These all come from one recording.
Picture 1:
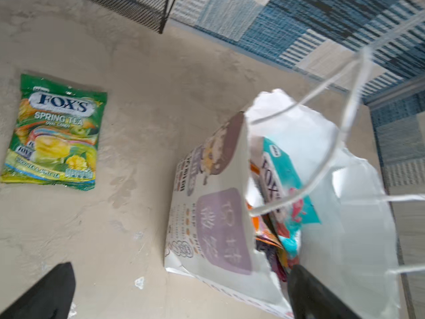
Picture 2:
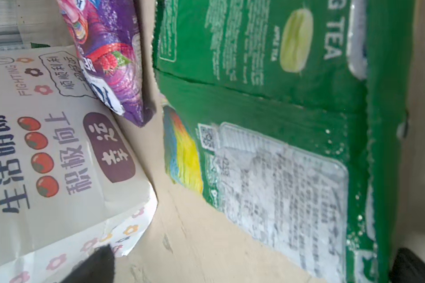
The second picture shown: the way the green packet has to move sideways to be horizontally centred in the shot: left.
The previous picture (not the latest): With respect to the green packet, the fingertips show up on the right side of the frame.
